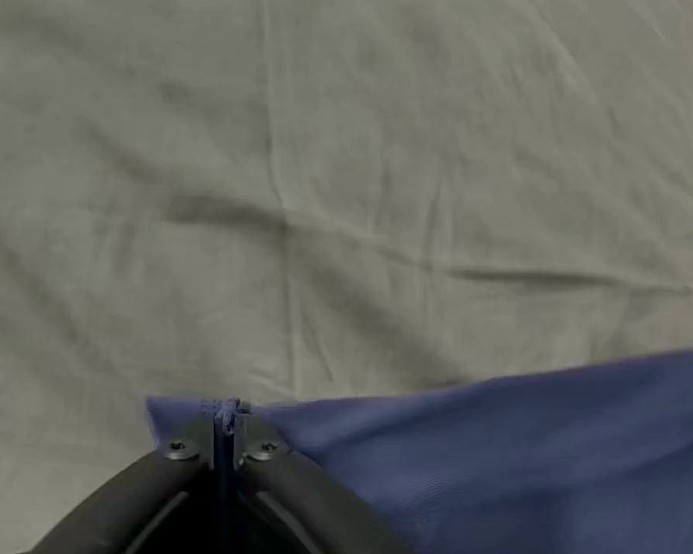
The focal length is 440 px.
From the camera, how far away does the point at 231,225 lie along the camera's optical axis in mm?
127

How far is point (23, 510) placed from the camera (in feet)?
0.255

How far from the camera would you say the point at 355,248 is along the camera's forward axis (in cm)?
13.7

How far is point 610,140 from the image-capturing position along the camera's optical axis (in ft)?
0.723

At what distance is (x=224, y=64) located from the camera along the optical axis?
6.10 inches

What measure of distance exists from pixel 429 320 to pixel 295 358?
0.043 m

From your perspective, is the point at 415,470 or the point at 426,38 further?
the point at 426,38

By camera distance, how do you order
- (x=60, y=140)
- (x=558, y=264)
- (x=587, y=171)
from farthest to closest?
(x=587, y=171), (x=558, y=264), (x=60, y=140)

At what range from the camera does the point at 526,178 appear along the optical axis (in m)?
0.178

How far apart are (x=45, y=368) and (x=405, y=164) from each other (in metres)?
0.135

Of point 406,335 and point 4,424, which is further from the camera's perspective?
point 406,335

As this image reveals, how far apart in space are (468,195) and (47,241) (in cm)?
14.4

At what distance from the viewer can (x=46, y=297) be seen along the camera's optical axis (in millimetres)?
99

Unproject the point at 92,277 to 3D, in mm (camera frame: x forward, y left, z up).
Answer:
(106, 68, -1)

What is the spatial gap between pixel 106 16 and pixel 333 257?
14.6cm

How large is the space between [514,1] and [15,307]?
13.65 inches

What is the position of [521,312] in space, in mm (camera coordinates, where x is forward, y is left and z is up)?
(147, -60, -13)

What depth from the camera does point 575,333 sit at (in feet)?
0.498

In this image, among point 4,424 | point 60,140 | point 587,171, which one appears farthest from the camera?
point 587,171

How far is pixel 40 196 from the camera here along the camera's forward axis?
4.31 inches

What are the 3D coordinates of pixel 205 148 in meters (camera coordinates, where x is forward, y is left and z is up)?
(0.135, 0.045, 0.042)

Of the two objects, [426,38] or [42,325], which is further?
[426,38]

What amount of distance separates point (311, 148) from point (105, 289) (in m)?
0.083
